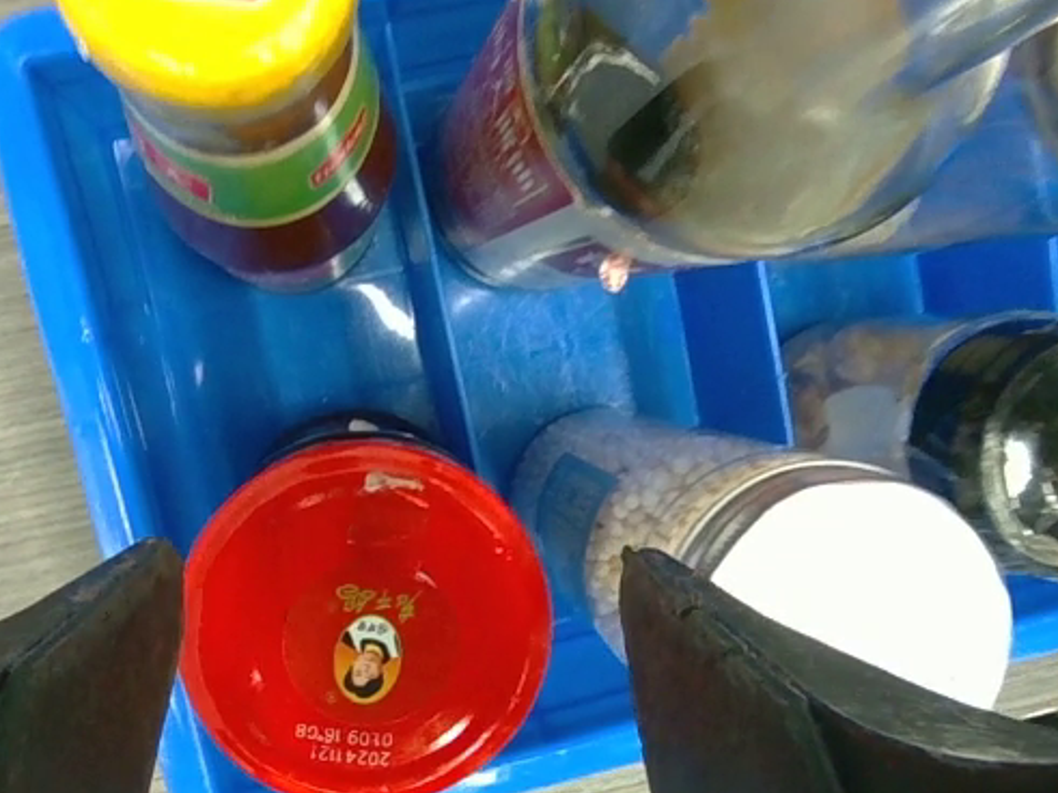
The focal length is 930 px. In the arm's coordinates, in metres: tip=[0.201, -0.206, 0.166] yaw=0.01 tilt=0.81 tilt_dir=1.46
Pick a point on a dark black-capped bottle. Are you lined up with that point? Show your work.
Dark black-capped bottle: pixel (1039, 412)
Spot straight below the gripper: (391, 557)
Error right in the image ≈ 0.140 m
Error up in the image ≈ 0.025 m
Image right, in the arm's axes = (cos(yaw), sin(yaw)) = (cos(0.01), sin(0.01)) = (1.000, 0.010)
Image up, in the arm's axes = (-sin(yaw), cos(yaw)) = (-0.010, 1.000)
Move = error right · image right + error up · image up = 0.140 · (1.000, 0.010) + 0.025 · (-0.010, 1.000) = (0.140, 0.026) m
Target = tip + move = (0.201, -0.206) + (0.140, 0.026) = (0.341, -0.180) m
Distance to move = √(0.140² + 0.026²) = 0.142 m
Lined up (within 0.02 m)? 0.142 ≥ 0.02, so no
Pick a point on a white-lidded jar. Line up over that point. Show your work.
White-lidded jar: pixel (822, 541)
Spot straight below the gripper: (391, 557)
Error right in the image ≈ 0.069 m
Error up in the image ≈ 0.004 m
Image right, in the arm's axes = (cos(yaw), sin(yaw)) = (cos(0.01), sin(0.01)) = (1.000, 0.010)
Image up, in the arm's axes = (-sin(yaw), cos(yaw)) = (-0.010, 1.000)
Move = error right · image right + error up · image up = 0.069 · (1.000, 0.010) + 0.004 · (-0.010, 1.000) = (0.069, 0.005) m
Target = tip + move = (0.201, -0.206) + (0.069, 0.005) = (0.270, -0.201) m
Distance to move = √(0.069² + 0.005²) = 0.069 m
Lined up to begin with (within 0.02 m)? 0.069 ≥ 0.02, so no
